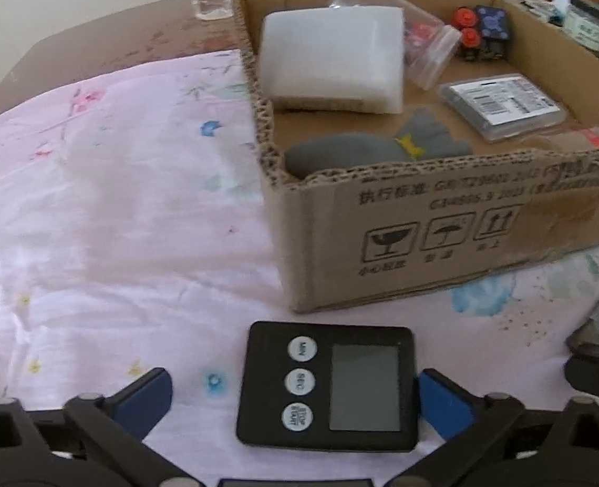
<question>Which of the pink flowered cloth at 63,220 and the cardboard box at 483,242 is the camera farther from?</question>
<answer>The pink flowered cloth.</answer>
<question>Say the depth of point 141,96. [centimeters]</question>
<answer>Approx. 29.2 cm.</answer>
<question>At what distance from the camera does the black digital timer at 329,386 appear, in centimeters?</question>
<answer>Approx. 14.1 cm.</answer>
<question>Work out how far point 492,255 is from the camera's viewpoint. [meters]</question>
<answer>Approx. 0.160 m.</answer>
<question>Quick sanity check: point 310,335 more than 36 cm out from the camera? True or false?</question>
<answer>False.</answer>
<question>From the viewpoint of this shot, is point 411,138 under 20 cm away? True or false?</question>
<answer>True.</answer>
